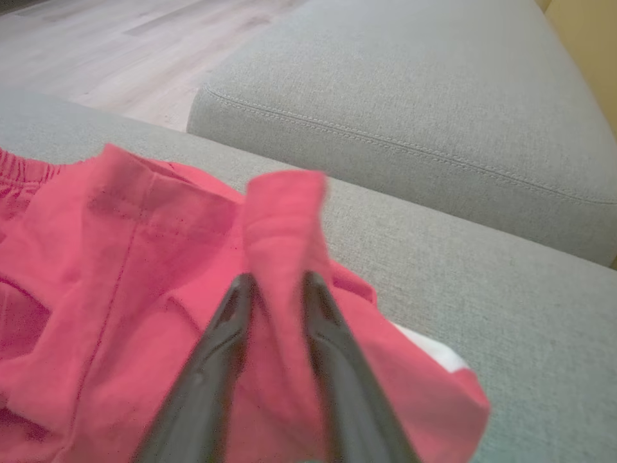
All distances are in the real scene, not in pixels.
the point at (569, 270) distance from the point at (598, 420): 0.112 metres
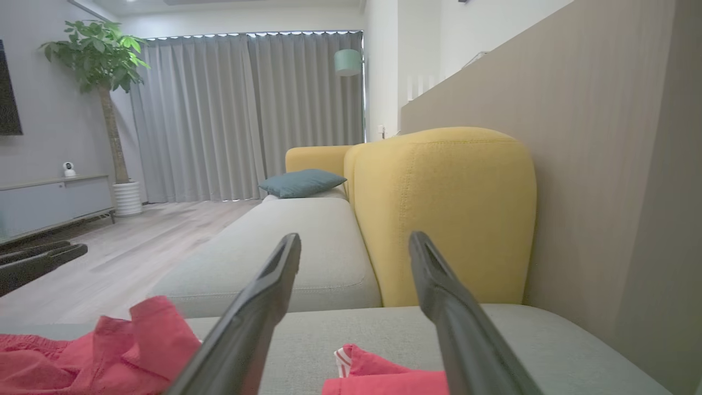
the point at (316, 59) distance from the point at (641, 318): 3.808 metres
